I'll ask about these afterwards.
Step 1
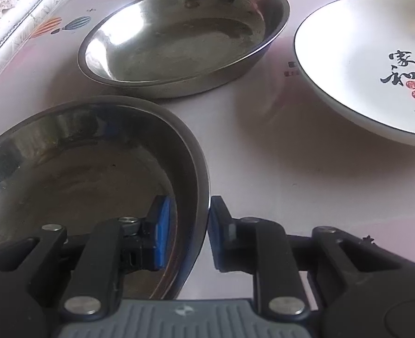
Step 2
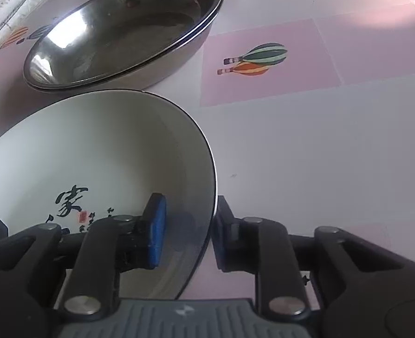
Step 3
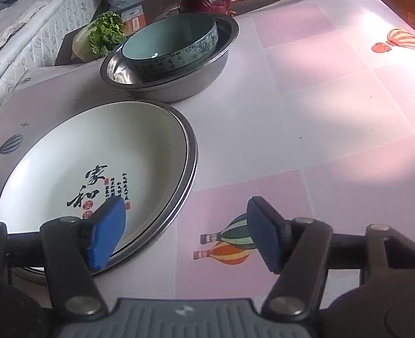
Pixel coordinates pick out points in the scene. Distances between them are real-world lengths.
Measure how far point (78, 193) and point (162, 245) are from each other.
It comes to 0.100 m.
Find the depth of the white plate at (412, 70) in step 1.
Approximately 0.226 m.
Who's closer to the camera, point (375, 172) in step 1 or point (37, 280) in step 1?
Point (37, 280) in step 1 is closer to the camera.
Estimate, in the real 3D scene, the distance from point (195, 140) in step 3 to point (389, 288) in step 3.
Around 0.219 m.
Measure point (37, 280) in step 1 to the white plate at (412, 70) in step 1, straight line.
Close to 0.269 m.
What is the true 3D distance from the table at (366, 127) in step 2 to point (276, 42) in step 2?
Looks like 0.116 m.
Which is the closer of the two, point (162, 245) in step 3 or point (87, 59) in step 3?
Pretty sure it's point (162, 245) in step 3.
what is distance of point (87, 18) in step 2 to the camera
Somewhere near 0.340 m.
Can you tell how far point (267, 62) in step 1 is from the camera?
Close to 0.280 m.
